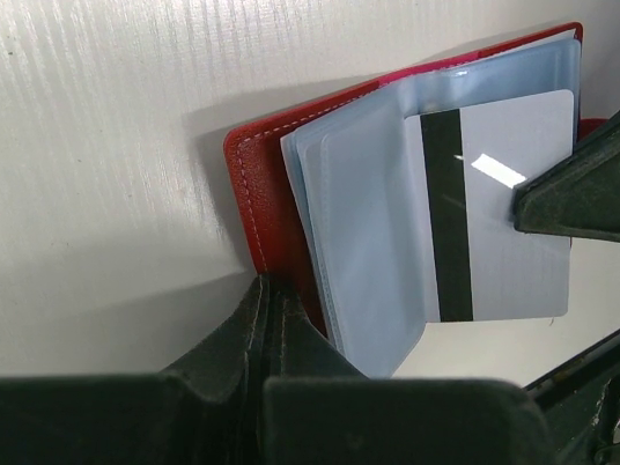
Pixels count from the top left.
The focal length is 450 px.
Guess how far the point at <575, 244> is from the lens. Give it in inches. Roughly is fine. 9 in
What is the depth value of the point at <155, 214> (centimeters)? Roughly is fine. 13 cm
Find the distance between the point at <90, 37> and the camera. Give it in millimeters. 108 mm
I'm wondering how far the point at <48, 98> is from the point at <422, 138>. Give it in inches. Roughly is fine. 4 in
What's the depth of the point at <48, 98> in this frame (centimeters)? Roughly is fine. 11 cm
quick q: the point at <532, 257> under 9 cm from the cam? no
